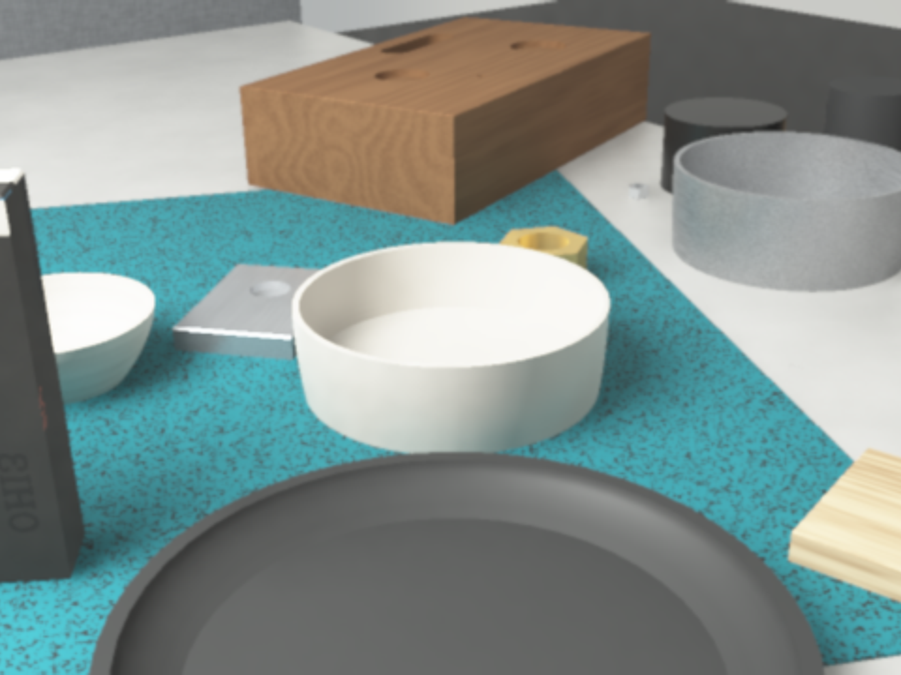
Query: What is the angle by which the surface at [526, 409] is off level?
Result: Roughly 86°
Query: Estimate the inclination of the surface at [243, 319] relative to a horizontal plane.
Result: Roughly 0°
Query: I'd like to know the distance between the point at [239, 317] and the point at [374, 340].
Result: Roughly 5.3 centimeters
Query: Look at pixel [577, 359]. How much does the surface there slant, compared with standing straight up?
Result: Roughly 2°
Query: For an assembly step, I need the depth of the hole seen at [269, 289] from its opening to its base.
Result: Roughly 0.3 centimeters
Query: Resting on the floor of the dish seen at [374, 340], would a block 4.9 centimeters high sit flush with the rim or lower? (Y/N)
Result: N
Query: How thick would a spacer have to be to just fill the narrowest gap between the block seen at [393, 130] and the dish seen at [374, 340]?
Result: Roughly 10.7 centimeters
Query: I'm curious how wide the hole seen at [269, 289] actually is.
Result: Roughly 1.6 centimeters
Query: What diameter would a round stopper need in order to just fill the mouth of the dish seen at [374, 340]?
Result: Roughly 10.0 centimeters
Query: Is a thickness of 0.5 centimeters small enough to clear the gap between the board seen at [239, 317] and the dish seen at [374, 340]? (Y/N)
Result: Y
